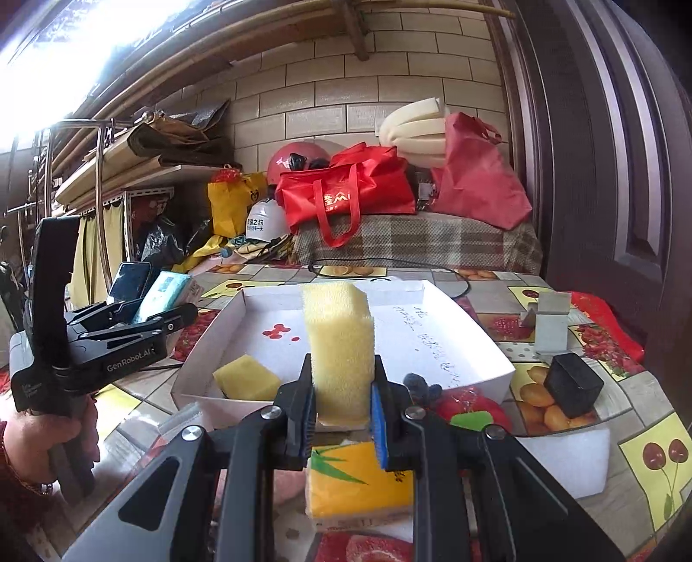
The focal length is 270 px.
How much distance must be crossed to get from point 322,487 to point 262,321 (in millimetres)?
296

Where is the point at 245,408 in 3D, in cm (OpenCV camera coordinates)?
(-7.4, 8.9, 18.0)

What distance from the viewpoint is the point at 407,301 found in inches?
16.65

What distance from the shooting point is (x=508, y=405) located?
20.6cm

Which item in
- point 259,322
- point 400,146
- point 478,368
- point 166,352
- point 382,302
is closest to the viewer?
point 166,352

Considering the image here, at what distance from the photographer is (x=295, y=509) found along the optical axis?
129 millimetres

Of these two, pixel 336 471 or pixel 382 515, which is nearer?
pixel 382 515

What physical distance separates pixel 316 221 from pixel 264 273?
0.738 feet

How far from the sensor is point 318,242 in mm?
785

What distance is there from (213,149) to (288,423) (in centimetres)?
121.9

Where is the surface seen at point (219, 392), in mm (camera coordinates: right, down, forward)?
(-124, 101, 234)

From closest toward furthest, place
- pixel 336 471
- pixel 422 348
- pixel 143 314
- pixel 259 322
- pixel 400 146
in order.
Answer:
pixel 336 471
pixel 143 314
pixel 422 348
pixel 259 322
pixel 400 146

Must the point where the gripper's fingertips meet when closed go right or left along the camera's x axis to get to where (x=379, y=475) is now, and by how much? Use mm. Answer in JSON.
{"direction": "right", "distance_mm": 18}

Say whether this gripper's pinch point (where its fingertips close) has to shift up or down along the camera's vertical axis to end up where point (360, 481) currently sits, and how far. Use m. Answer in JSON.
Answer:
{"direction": "down", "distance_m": 0.061}

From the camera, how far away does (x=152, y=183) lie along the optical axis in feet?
2.66

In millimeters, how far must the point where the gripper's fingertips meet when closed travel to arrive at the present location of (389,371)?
156

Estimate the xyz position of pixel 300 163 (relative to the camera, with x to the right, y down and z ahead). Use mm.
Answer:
(-141, -433, 813)

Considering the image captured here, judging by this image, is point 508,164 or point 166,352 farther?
point 508,164

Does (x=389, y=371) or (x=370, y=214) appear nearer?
(x=389, y=371)

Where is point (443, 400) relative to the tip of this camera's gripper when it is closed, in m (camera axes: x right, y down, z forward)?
(0.071, 0.040, 0.041)

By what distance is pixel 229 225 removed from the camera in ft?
3.02

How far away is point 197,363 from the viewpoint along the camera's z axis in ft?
0.77

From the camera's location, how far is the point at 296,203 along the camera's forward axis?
74.3 cm

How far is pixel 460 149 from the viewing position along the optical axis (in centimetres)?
59.1

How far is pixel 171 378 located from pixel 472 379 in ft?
1.09

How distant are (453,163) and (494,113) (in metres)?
0.54

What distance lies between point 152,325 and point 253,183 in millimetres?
951
